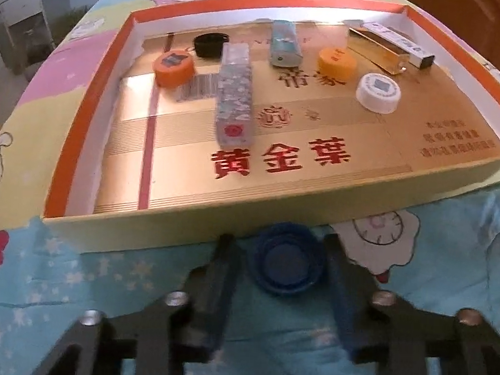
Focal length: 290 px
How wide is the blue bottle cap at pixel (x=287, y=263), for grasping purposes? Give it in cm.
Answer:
It measures about 3.1 cm.
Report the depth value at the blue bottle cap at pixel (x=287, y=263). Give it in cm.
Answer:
Roughly 11.8 cm from the viewpoint.
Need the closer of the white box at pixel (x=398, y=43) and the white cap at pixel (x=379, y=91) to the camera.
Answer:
The nearer one is the white cap.
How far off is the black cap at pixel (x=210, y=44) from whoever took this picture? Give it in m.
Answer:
0.211 m from the camera.
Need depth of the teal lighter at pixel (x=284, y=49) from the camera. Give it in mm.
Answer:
Roughly 203 mm.
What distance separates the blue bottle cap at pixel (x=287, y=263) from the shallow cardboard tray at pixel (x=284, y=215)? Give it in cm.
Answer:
Straight line: 2.0 cm.
